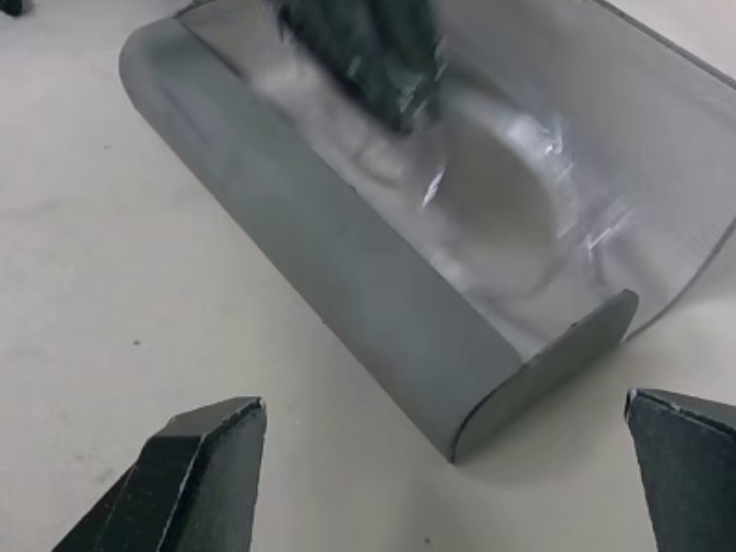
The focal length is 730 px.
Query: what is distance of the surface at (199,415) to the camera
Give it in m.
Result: 0.078 meters from the camera.
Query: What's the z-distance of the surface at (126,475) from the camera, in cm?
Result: Roughly 6.4 centimeters from the viewpoint.
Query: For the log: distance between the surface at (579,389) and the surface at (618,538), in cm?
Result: About 2.8 centimeters, straight-line.
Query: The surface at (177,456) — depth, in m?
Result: 0.065 meters, roughly.
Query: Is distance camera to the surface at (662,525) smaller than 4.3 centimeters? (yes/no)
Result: no
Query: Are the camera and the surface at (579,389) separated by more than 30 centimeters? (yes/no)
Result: no
